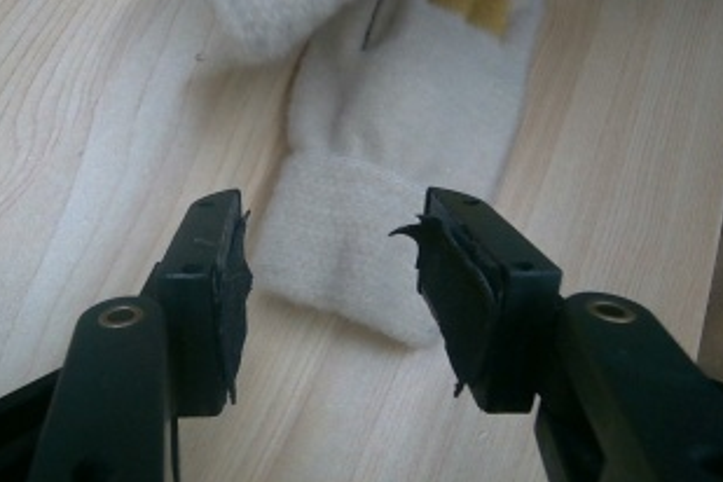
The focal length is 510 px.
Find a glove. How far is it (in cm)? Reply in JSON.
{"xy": [408, 90], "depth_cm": 18.8}
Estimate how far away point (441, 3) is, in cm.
21.3
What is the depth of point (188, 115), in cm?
20.2
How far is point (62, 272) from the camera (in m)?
0.177
